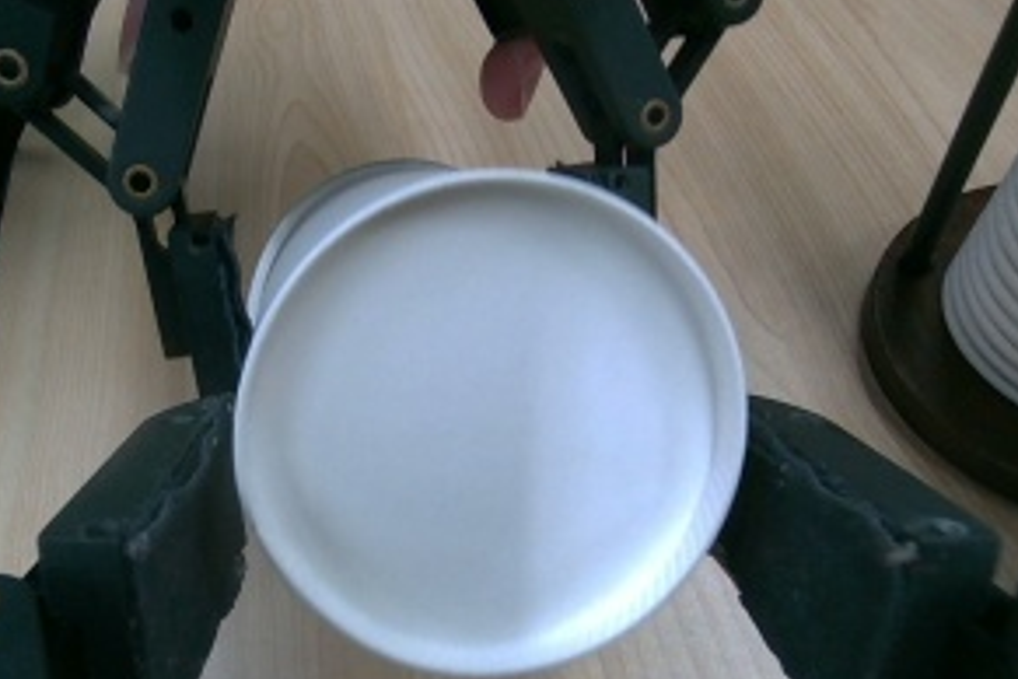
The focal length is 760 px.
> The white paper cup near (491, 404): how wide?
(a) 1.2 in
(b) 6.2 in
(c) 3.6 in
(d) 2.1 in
(d)
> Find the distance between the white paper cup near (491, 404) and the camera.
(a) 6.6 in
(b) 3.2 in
(b)
